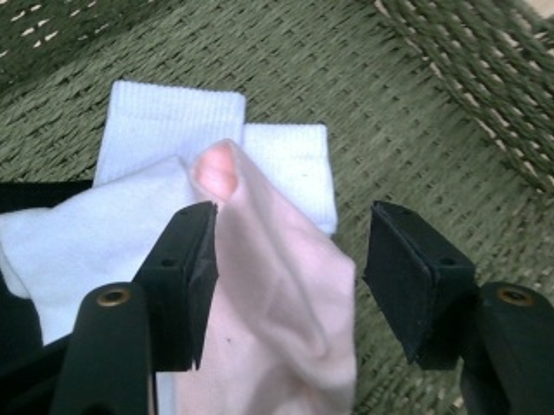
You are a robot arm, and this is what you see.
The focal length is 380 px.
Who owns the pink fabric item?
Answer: The photo can't show that.
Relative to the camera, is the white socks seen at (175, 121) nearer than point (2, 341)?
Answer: No.
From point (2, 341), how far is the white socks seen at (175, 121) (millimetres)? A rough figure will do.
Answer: About 122 mm, straight-line.
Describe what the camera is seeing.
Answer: Pale white and pink pieces of soft fabric, which look like socks, lie on a woven green surface. Two dark gripper jaws reach in from the lower part of the view, one on each side of the pink fabric.
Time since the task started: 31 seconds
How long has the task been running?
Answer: 31 seconds
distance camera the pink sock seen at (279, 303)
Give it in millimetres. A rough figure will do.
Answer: 144 mm from the camera.
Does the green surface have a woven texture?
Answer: Yes, it looks woven.
